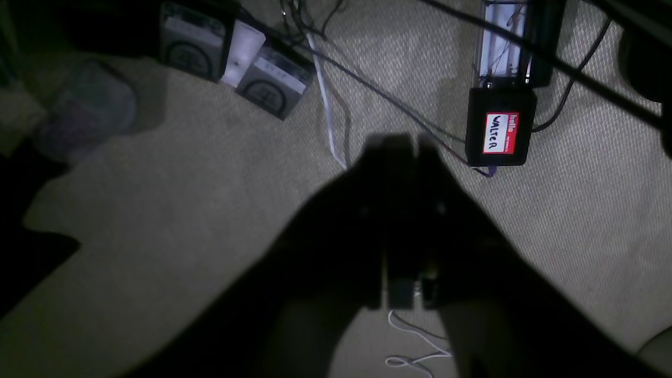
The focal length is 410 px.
1. Can you see whether the red-and-white name label or pixel (118, 91) is farther from the camera?
Pixel (118, 91)
